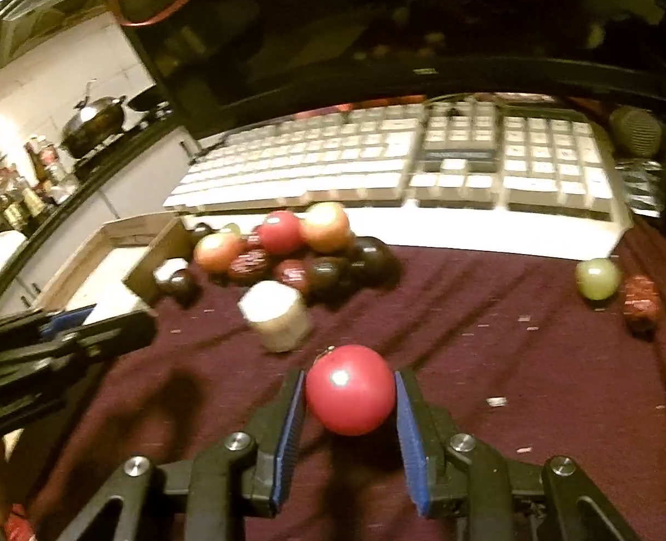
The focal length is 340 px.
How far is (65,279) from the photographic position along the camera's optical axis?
33.3 centimetres

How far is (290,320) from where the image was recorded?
169mm

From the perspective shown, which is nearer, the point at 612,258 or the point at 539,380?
the point at 539,380

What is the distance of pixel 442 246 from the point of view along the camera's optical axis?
0.20m

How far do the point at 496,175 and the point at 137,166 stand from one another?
1.10 meters

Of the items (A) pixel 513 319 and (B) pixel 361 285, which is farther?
(B) pixel 361 285

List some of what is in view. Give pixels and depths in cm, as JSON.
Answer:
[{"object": "red ball fruit", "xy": [351, 390], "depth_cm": 10.4}, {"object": "maroon cloth", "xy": [544, 372], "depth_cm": 12.0}]

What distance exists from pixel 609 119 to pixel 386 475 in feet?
1.13

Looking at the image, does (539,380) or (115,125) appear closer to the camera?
(539,380)

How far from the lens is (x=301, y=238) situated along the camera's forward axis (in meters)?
0.23

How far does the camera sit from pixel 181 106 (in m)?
0.41

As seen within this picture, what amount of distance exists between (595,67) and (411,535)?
34.2 centimetres

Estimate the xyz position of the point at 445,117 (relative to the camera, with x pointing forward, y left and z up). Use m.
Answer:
(0.246, -0.090, 0.126)

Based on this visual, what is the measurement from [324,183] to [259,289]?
109 millimetres

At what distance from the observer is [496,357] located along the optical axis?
0.13 m

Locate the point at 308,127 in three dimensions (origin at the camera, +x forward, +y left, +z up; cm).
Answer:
(31.9, 2.6, 14.3)

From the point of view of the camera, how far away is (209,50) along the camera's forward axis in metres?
0.32

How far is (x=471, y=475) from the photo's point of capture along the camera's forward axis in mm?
63
